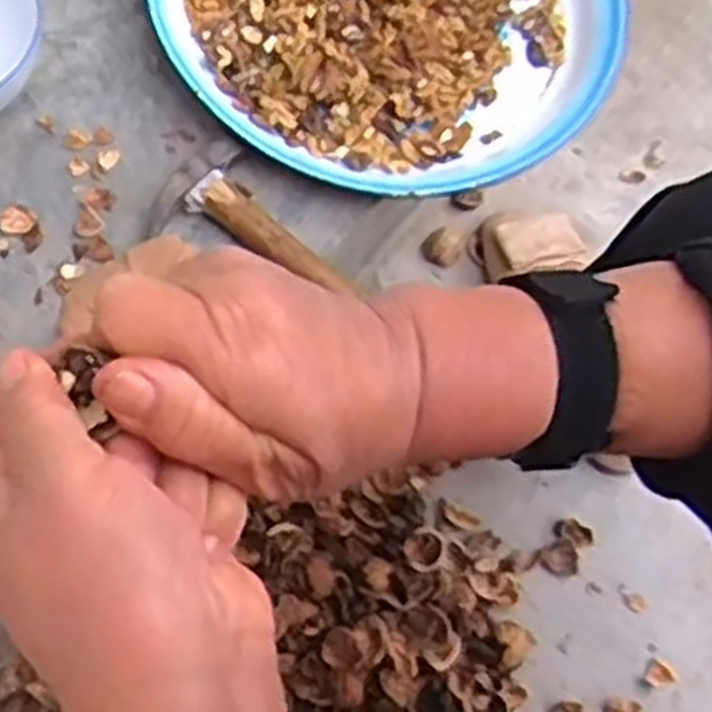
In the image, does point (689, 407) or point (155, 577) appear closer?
point (155, 577)

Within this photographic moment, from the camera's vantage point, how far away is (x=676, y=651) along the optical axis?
0.880 m

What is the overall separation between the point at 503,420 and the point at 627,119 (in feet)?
2.521

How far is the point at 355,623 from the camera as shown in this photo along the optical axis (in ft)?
2.600

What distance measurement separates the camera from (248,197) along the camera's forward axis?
2.255ft

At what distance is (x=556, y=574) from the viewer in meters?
0.876

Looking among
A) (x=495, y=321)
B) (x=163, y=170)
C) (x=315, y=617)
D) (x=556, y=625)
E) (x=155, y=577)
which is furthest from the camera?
(x=556, y=625)

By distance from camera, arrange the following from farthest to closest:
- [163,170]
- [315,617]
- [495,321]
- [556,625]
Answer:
1. [556,625]
2. [315,617]
3. [163,170]
4. [495,321]

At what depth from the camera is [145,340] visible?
297 millimetres

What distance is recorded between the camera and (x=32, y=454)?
27.9cm

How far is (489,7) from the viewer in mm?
774

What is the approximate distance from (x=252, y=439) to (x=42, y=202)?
1.406 feet

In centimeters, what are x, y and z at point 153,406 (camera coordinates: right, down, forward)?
(-5.8, 1.4, 29.4)

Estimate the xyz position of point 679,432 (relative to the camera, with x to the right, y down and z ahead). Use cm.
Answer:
(10.8, 2.5, 37.2)

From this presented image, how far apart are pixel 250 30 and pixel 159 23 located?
0.066 meters

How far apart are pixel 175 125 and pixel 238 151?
0.058 metres

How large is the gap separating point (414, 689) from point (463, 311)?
51.0 centimetres

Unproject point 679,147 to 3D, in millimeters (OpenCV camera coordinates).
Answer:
(315, -206, 1044)

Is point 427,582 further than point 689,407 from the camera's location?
Yes

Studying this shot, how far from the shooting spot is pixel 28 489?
273mm

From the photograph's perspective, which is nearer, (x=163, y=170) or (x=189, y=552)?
(x=189, y=552)

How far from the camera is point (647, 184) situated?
102.2cm

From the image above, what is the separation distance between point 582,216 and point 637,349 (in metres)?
0.664
